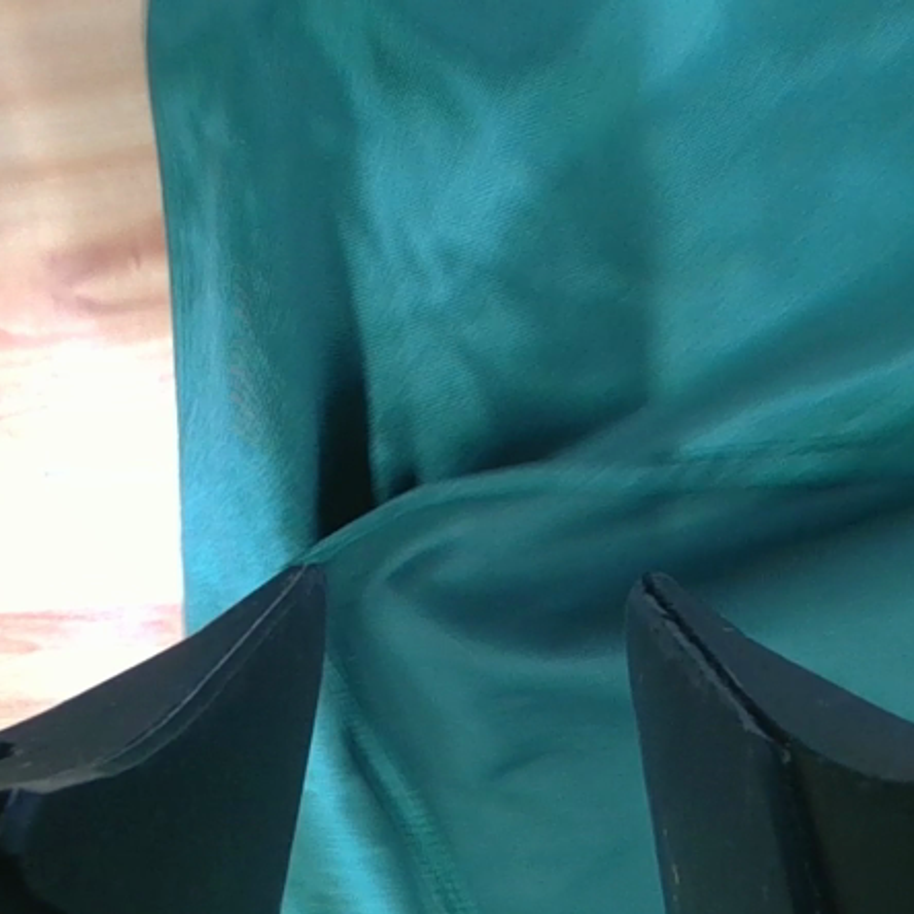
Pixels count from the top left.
If the hand keeps moving straight where it points, how far until the fingertips are level with the cloth located at (824, 307)?
A: 15.0cm B: 7.5cm C: 3.7cm
-> B: 7.5cm
To grab the cloth located at (824, 307), do I steer left or right?
A: left B: right
-> B: right
